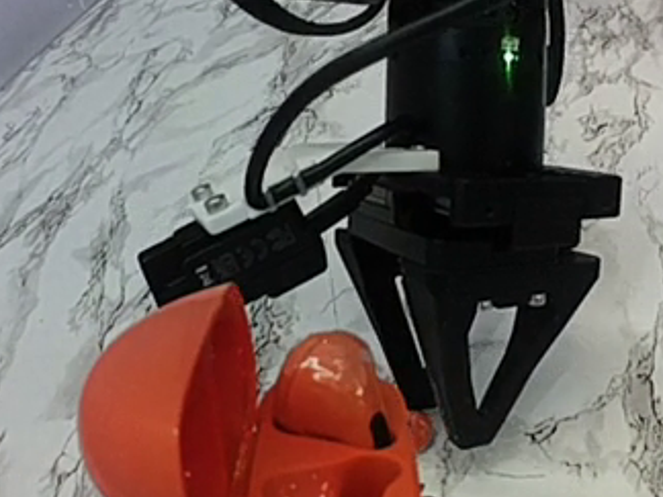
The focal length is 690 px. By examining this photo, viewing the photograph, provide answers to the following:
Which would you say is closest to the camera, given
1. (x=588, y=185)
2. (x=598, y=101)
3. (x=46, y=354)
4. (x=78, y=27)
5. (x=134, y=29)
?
(x=588, y=185)

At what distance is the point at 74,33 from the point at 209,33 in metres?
0.202

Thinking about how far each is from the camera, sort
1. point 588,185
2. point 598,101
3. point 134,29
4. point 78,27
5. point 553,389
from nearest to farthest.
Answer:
point 588,185 → point 553,389 → point 598,101 → point 134,29 → point 78,27

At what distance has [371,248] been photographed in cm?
25.3

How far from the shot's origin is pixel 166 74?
1.844 ft

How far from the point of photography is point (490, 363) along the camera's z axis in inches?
11.44

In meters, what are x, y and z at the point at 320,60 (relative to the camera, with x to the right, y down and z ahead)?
(-0.009, -0.143, 0.514)

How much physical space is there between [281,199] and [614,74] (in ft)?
0.984

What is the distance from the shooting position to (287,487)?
0.077m

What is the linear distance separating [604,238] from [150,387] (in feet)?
0.962

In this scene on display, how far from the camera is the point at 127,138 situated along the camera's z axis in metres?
0.504

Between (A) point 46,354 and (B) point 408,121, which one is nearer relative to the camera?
(B) point 408,121

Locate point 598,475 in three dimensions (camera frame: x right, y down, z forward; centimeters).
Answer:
(10.1, 8.8, 24.2)

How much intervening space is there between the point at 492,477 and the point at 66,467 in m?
0.195

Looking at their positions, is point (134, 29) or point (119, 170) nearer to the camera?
point (119, 170)

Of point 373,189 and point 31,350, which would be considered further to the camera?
point 31,350

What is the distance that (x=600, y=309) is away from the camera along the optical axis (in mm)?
293

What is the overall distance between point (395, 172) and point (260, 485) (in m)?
0.152

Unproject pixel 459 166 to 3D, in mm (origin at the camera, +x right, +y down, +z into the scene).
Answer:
(40, -25, 214)

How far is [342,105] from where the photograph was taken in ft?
1.510

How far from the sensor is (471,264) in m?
0.202

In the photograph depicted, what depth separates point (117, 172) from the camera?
0.472 m

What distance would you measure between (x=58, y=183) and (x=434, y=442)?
34.8 centimetres
